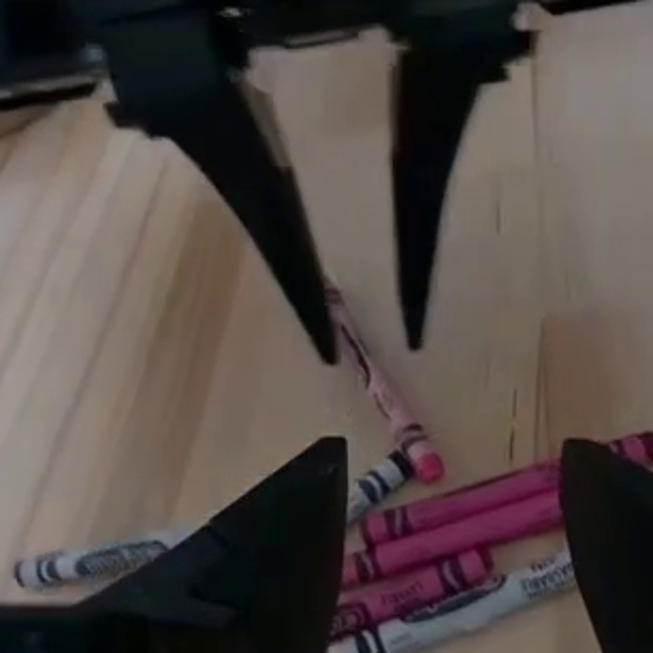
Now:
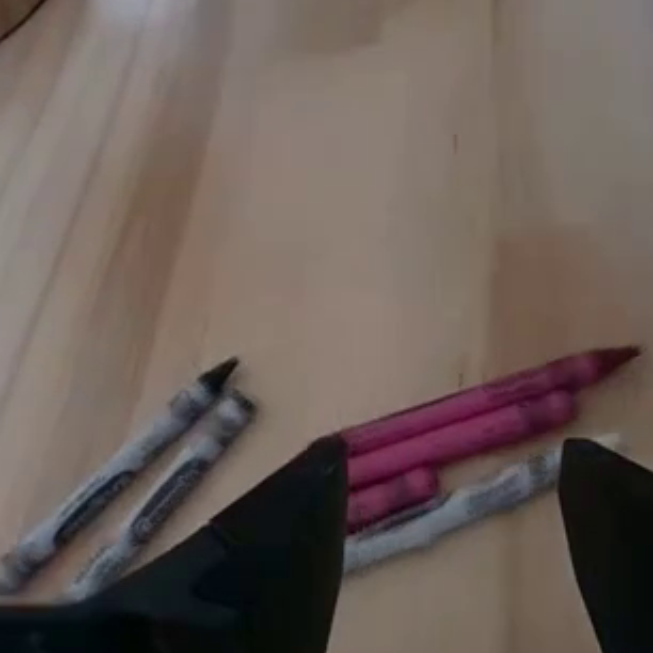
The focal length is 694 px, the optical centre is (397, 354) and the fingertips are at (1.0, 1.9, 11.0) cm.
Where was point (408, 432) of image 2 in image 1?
[461, 512]
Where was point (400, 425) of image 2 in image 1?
[452, 505]
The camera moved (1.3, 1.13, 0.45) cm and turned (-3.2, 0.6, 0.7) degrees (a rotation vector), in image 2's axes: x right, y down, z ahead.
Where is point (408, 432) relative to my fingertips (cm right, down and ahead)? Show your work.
Same point in image 1: (461, 512)
Lens distortion: small
Corrected for the turn = (461, 512) rotated by (3.2, -0.6, -0.7) degrees = (455, 471)
Disparity in x = 455 - 408 = 47 px
Pixels from centre = 455 - 397 = 58 px
Depth = (focal length * move right - pixels from centre * move ahead) / disparity = (694 * 1.3 - 58 * 0.45) / 47 = (902.2 - 26.1) / 47 = 876.1 / 47 = 18.6 cm
Right of the camera = (x - centre x) * depth / focal length = (408 - 397) * 18.6 / 694 = 0.3 cm
Down from the camera = (y - centre y) * depth / focal length = (432 - 354) * 18.6 / 694 = 2.1 cm
From the fingertips = (right, down, depth) - fingertips = (0.3, 2.1, 18.6) - (1.0, 1.9, 11.0) = (-0.7, 0.2, 7.6) cm
Would closing now pinch that exact spot? no
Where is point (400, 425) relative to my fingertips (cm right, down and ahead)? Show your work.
Same point in image 1: (452, 505)
Lens distortion: small
Corrected for the turn = (452, 505) rotated by (3.2, -0.6, -0.7) degrees = (446, 464)
Disparity in x = 446 - 400 = 46 px
Pixels from centre = 446 - 397 = 49 px
Depth = (focal length * move right - pixels from centre * move ahead) / disparity = (694 * 1.3 - 49 * 0.45) / 46 = (902.2 - 22.05) / 46 = 880.15 / 46 = 19.1 cm
Right of the camera = (x - centre x) * depth / focal length = (400 - 397) * 19.1 / 694 = 0.1 cm
Down from the camera = (y - centre y) * depth / focal length = (425 - 354) * 19.1 / 694 = 2.0 cm
From the fingertips = (right, down, depth) - fingertips = (0.1, 2.0, 19.1) - (1.0, 1.9, 11.0) = (-0.9, 0.1, 8.1) cm
Would closing now pinch that exact spot? no
